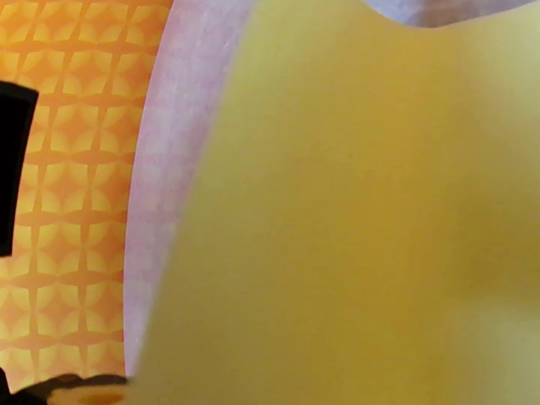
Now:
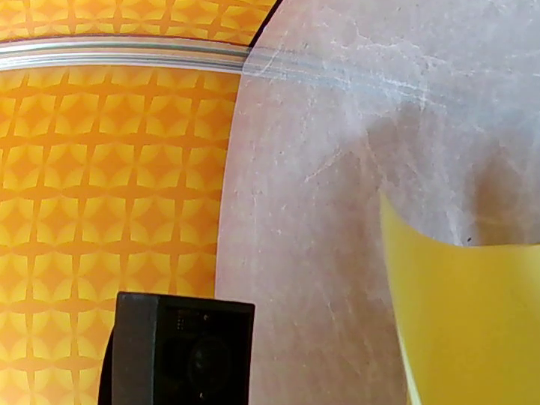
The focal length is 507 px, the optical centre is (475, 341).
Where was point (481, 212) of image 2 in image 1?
[424, 2]
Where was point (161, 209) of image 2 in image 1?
[84, 117]
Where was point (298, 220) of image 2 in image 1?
[212, 89]
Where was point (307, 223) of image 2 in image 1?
[220, 88]
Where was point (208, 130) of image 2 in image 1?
[141, 36]
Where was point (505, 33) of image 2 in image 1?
out of view
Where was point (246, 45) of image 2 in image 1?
out of view
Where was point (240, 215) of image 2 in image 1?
[159, 111]
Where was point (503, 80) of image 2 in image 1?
out of view
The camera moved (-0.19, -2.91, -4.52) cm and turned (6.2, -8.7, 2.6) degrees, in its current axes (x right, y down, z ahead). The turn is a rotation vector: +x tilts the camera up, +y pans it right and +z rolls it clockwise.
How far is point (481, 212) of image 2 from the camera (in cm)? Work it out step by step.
Same point in image 1: (424, 2)
Lens distortion: too large to triangulate
Depth by eye: about 15.2 cm
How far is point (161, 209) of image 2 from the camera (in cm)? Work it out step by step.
Same point in image 1: (84, 117)
Lens distortion: too large to triangulate
Depth by eye: about 55.2 cm
